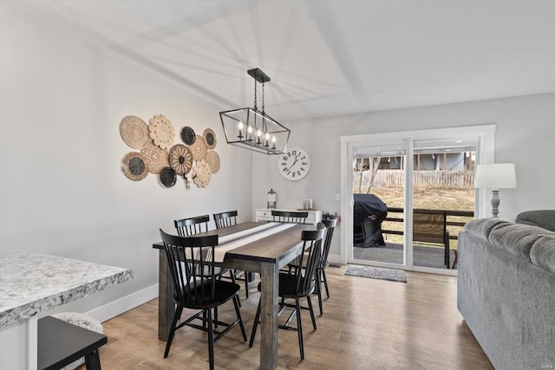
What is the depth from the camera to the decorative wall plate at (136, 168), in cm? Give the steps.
Edges: (135, 151), (135, 181)
True span across the view: about 31.1 cm
Span in the image = 181 - 151 = 30 px
Focal length: about 260 px
Depth = focal length * true span / span in the image = 260 * 31.1 / 30 = 269.5 cm
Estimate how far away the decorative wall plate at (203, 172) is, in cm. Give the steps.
Edges: (201, 160), (201, 188)
True span across the view: about 39.0 cm
Span in the image = 188 - 160 = 28 px
Depth = focal length * true span / span in the image = 260 * 39.0 / 28 = 362.1 cm
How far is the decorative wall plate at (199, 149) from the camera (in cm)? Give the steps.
Edges: (196, 135), (204, 160)
True span across the view: about 36.0 cm
Span in the image = sqrt((204 - 196)^2 + (160 - 135)^2) = 26 px
Depth = focal length * true span / span in the image = 260 * 36.0 / 26 = 360.0 cm
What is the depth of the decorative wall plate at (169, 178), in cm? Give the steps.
Edges: (168, 166), (168, 188)
True span across the view: about 25.4 cm
Span in the image = 188 - 166 = 22 px
Depth = focal length * true span / span in the image = 260 * 25.4 / 22 = 300.2 cm
